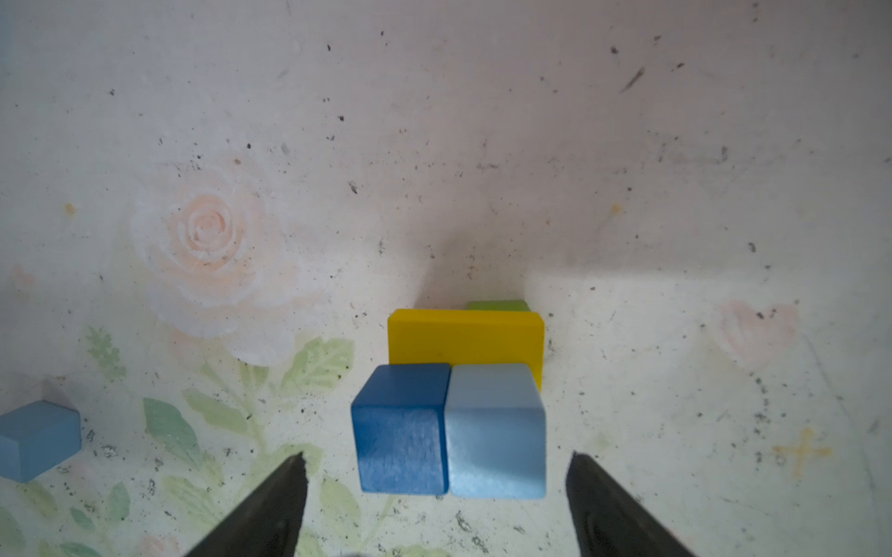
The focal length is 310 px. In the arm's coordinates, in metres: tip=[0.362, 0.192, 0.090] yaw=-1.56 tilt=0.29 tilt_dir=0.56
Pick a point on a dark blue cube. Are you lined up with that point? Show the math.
Dark blue cube: pixel (397, 404)
Spot straight below the gripper: (436, 465)
Gap right in the image ~ -0.013 m
Gap up in the image ~ 0.017 m
Image right, in the arm's axes = (cos(yaw), sin(yaw)) = (cos(-1.56), sin(-1.56)) = (0.011, -1.000)
Image up, in the arm's axes = (-sin(yaw), cos(yaw)) = (1.000, 0.011)
Move = gap right * image right + gap up * image up = -0.013 * (0.011, -1.000) + 0.017 * (1.000, 0.011) = (0.017, 0.013) m
Target = tip + move = (0.362, 0.192) + (0.017, 0.013) = (0.379, 0.205) m
Length of the move = sqrt(0.017**2 + 0.013**2) = 0.021 m
Lined up (within 0.02 m)? 0.021 >= 0.02, so no
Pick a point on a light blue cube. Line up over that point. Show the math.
Light blue cube: pixel (494, 403)
Spot straight below the gripper: (436, 465)
Gap right in the image ~ 0.017 m
Gap up in the image ~ 0.020 m
Image right, in the arm's axes = (cos(yaw), sin(yaw)) = (cos(-1.56), sin(-1.56)) = (0.011, -1.000)
Image up, in the arm's axes = (-sin(yaw), cos(yaw)) = (1.000, 0.011)
Move = gap right * image right + gap up * image up = 0.017 * (0.011, -1.000) + 0.020 * (1.000, 0.011) = (0.020, -0.017) m
Target = tip + move = (0.362, 0.192) + (0.020, -0.017) = (0.382, 0.175) m
Length of the move = sqrt(0.020**2 + (-0.017)**2) = 0.026 m
Lined up to begin with (within 0.02 m)? 0.026 >= 0.02, so no
